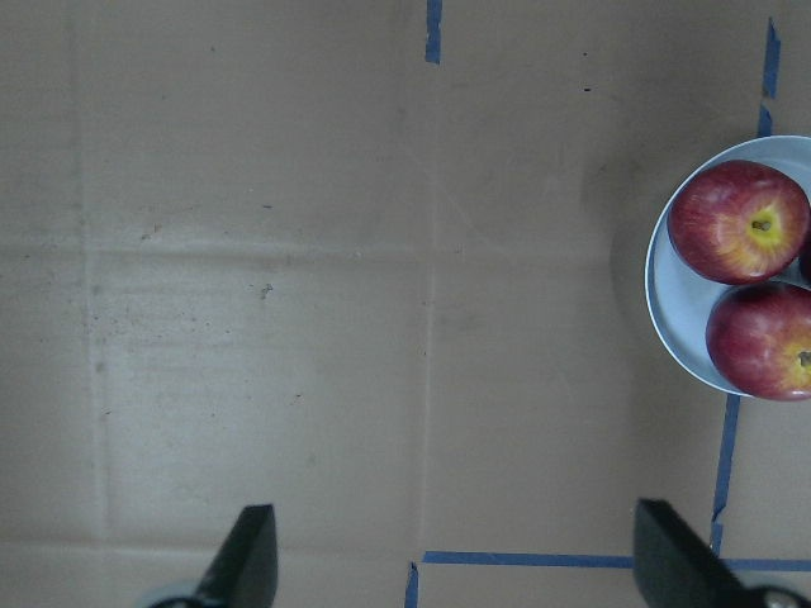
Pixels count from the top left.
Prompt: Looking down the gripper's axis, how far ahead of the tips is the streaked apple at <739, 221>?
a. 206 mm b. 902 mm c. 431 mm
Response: a

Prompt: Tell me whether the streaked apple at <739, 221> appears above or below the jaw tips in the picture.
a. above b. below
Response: a

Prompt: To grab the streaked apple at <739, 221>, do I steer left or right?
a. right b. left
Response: a

